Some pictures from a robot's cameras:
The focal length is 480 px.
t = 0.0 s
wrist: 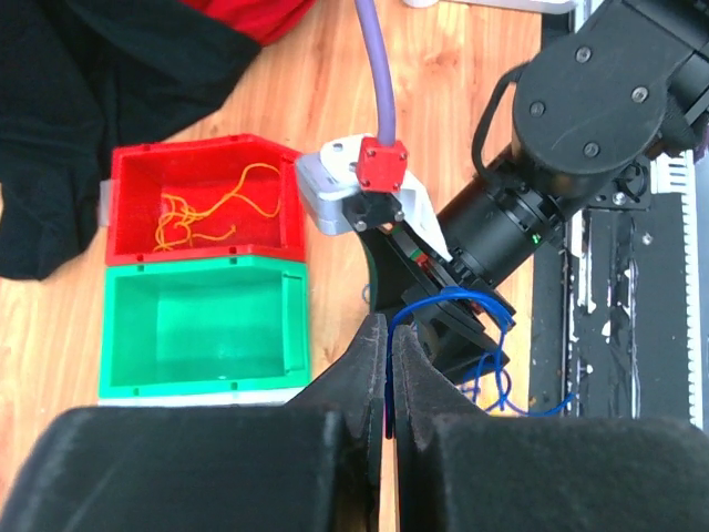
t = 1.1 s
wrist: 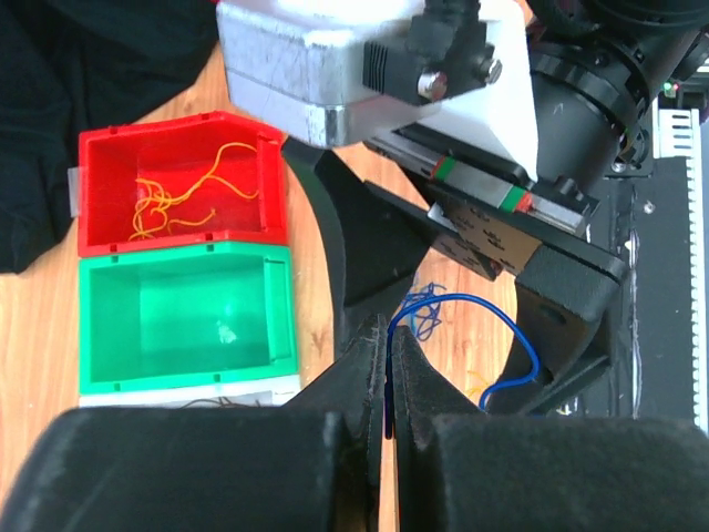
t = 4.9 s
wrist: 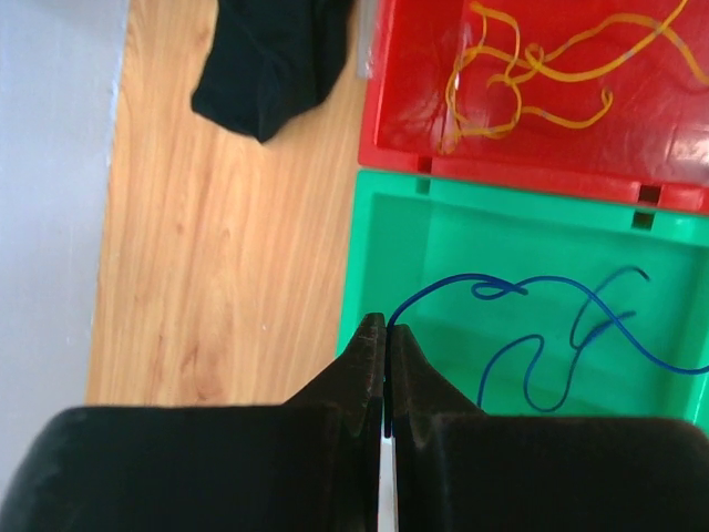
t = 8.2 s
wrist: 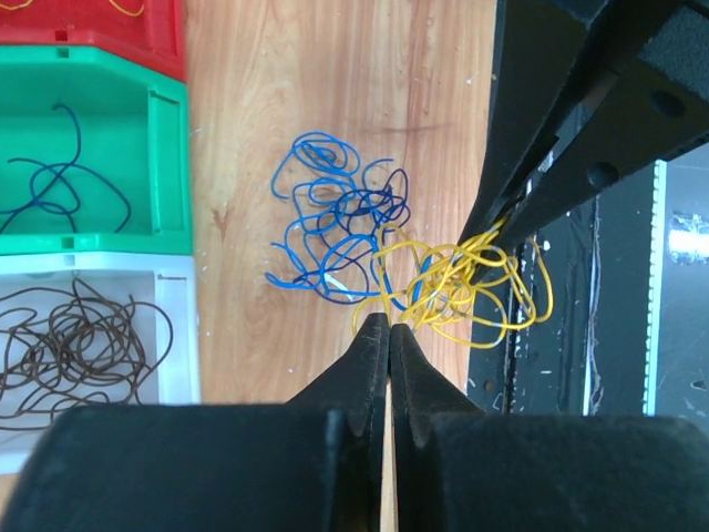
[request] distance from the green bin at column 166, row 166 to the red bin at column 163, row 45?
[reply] 8.3 cm
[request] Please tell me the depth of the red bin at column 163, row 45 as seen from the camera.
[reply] 33.4 cm
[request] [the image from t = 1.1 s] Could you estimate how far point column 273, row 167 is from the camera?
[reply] 47.9 cm
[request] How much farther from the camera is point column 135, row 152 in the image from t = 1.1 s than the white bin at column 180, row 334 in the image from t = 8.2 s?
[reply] 16.5 cm
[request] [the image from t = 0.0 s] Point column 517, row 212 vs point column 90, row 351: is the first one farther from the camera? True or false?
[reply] False
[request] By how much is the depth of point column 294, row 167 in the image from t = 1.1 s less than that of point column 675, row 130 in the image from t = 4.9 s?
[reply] 4.3 cm
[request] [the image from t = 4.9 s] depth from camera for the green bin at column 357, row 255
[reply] 23.0 cm
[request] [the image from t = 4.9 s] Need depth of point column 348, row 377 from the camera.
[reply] 9.6 cm
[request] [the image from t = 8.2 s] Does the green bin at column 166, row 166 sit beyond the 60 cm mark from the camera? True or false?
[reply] False
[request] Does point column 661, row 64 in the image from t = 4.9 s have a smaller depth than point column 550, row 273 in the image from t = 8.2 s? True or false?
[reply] True
